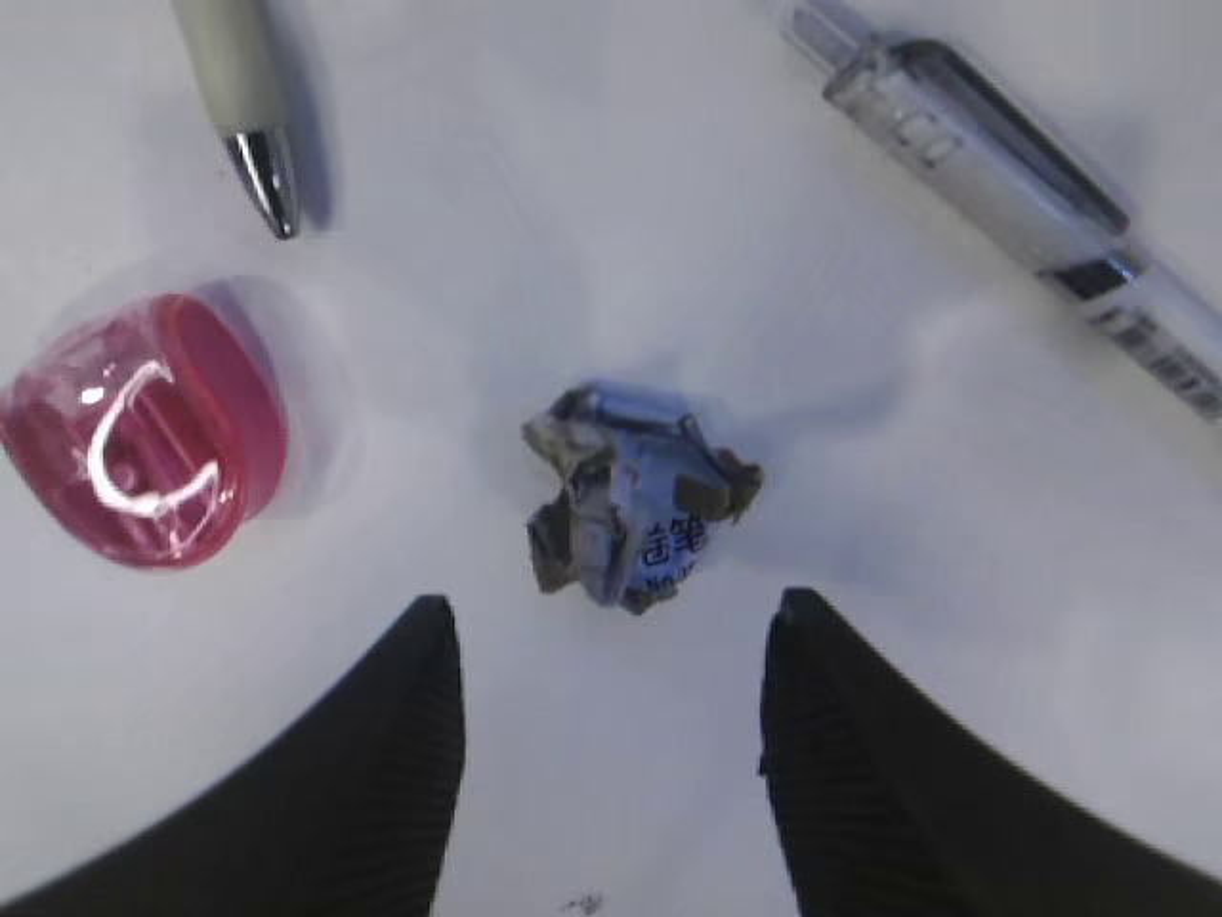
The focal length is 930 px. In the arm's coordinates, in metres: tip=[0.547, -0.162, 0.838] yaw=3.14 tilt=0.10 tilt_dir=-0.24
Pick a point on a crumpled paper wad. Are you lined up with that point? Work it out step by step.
Crumpled paper wad: at (634, 497)
Going straight down, the gripper lands at: (615, 543)
Offset right in the image ≈ 0.002 m
Offset up in the image ≈ 0.003 m
Image right, in the arm's axes = (cos(yaw), sin(yaw)) = (cos(3.14), sin(3.14)) = (-1.000, 0.002)
Image up, in the arm's axes = (-sin(yaw), cos(yaw)) = (-0.002, -1.000)
Move = offset right × image right + offset up × image up = 0.002 × (-1.000, 0.002) + 0.003 × (-0.002, -1.000) = (-0.002, -0.003) m
Goal = tip + move = (0.547, -0.162) + (-0.002, -0.003) = (0.545, -0.165) m
Length of the move = √((-0.002)² + (-0.003)²) = 0.004 m
Lined up (within 0.02 m)? 0.004 < 0.02, so yes
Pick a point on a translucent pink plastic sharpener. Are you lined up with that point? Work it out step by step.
Translucent pink plastic sharpener: at (144, 449)
Going straight down, the gripper lands at: (615, 543)
Offset right in the image ≈ -0.077 m
Offset up in the image ≈ 0.007 m
Image right, in the arm's axes = (cos(yaw), sin(yaw)) = (cos(3.14), sin(3.14)) = (-1.000, 0.002)
Image up, in the arm's axes = (-sin(yaw), cos(yaw)) = (-0.002, -1.000)
Move = offset right × image right + offset up × image up = -0.077 × (-1.000, 0.002) + 0.007 × (-0.002, -1.000) = (0.077, -0.007) m
Goal = tip + move = (0.547, -0.162) + (0.077, -0.007) = (0.624, -0.169) m
Length of the move = √(0.077² + (-0.007)²) = 0.077 m
Lined up (within 0.02 m)? 0.077 ≥ 0.02, so no
